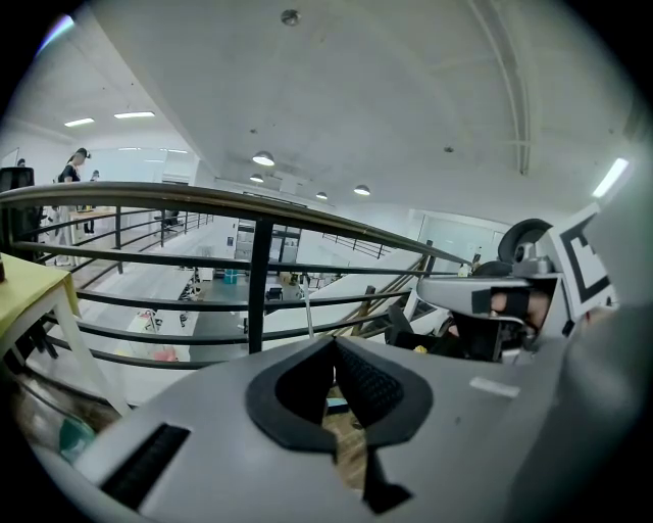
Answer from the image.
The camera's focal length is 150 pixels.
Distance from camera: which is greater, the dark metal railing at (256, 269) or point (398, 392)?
dark metal railing at (256, 269)
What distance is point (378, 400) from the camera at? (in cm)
6.3
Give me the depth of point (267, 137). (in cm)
323.1
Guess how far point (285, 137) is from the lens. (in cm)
327.0
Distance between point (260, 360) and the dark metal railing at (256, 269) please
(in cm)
51.2
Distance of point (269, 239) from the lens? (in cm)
51.9
